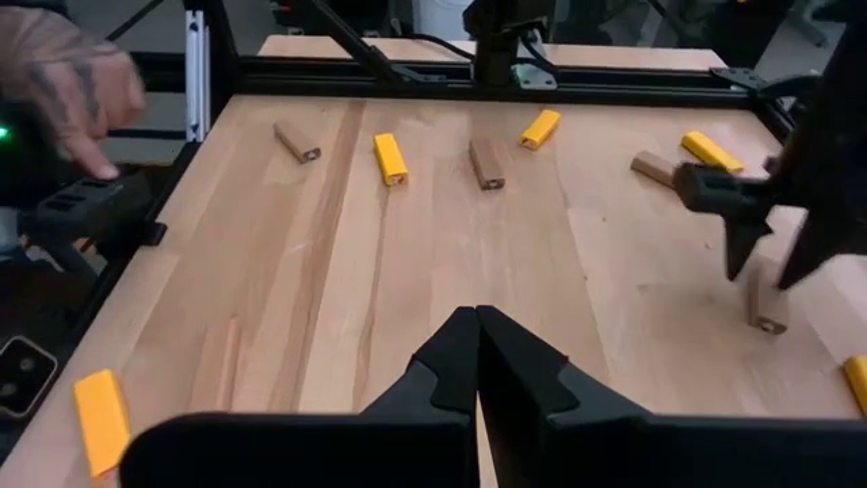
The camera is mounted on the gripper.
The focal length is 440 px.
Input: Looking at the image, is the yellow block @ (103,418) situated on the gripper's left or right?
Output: Left!
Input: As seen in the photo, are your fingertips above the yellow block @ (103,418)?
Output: Yes.
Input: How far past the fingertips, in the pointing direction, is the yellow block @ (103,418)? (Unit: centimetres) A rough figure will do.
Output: Around 13 cm forward.
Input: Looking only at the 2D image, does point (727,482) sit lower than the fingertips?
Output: Yes.
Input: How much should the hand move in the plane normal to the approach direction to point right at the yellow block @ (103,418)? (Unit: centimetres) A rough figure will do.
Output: Move the gripper 23 cm left and 15 cm down.
